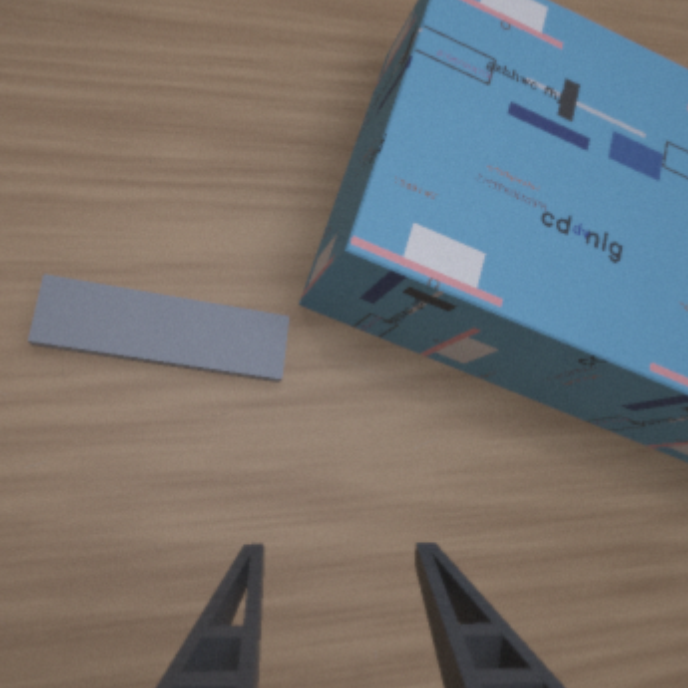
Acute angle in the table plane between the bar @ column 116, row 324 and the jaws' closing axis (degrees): 7
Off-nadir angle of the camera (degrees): 22
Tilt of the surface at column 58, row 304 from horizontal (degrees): 0
